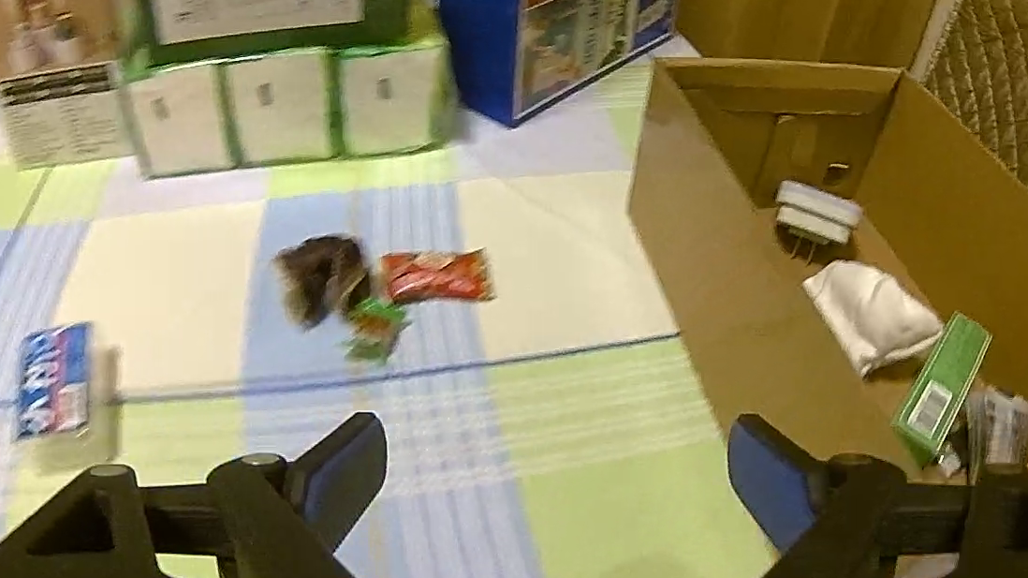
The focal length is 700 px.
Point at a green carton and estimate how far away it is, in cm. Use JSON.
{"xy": [944, 378], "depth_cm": 35.1}
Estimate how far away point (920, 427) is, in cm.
32.5
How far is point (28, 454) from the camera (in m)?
0.308
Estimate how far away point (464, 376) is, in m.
0.401
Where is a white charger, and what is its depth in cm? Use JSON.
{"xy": [817, 214], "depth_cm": 46.9}
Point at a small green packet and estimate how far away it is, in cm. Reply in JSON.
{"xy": [377, 332], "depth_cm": 40.4}
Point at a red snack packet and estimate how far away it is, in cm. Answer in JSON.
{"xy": [438, 275], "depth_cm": 44.0}
